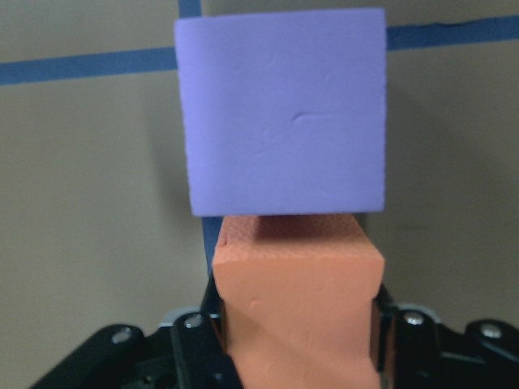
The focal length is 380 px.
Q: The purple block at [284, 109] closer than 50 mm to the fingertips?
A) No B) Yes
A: A) No
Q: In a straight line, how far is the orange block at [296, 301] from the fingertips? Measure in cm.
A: 2.7 cm.
